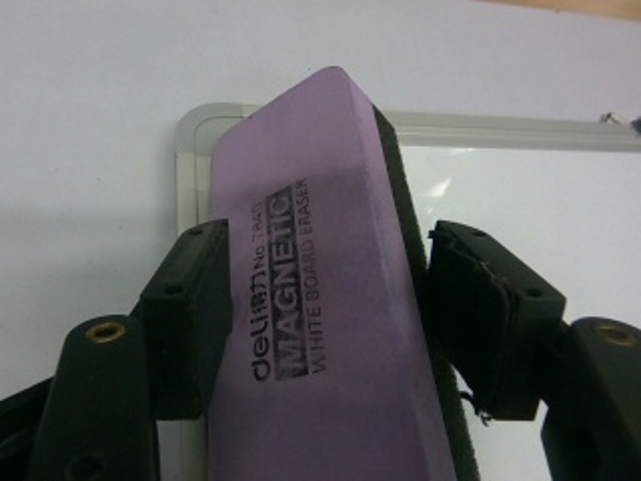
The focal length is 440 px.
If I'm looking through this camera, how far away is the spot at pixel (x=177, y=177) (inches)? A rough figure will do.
~6 inches
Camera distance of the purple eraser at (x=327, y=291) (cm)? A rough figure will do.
~9 centimetres
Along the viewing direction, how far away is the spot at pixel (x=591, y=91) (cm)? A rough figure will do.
~25 centimetres
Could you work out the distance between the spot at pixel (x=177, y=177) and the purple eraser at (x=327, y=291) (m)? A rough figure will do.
~0.08 metres
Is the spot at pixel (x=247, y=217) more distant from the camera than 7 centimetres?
yes
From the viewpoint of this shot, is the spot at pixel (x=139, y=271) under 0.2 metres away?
yes
